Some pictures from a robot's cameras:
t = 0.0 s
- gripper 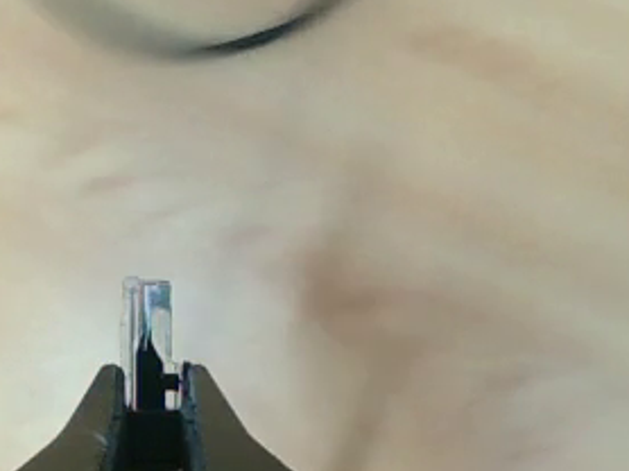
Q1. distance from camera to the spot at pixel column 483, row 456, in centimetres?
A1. Roughly 22.2 centimeters.

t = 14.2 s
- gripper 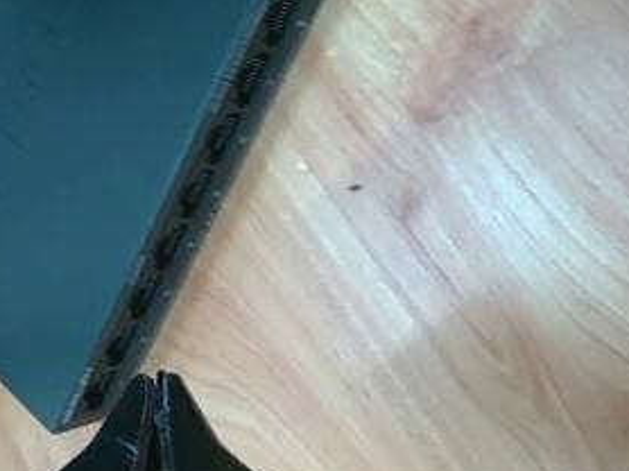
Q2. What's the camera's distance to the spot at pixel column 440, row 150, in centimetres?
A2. Roughly 18.9 centimeters.

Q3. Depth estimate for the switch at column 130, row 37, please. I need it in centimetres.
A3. Roughly 19.4 centimeters.

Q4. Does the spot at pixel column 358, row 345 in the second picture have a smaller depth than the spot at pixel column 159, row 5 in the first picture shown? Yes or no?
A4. Yes.

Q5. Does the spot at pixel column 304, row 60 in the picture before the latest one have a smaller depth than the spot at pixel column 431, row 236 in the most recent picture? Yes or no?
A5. No.

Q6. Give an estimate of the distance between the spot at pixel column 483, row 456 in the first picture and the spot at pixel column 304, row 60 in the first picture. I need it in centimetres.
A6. Roughly 10.8 centimeters.

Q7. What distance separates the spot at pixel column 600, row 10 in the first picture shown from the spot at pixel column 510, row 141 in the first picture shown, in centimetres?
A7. Roughly 3.6 centimeters.

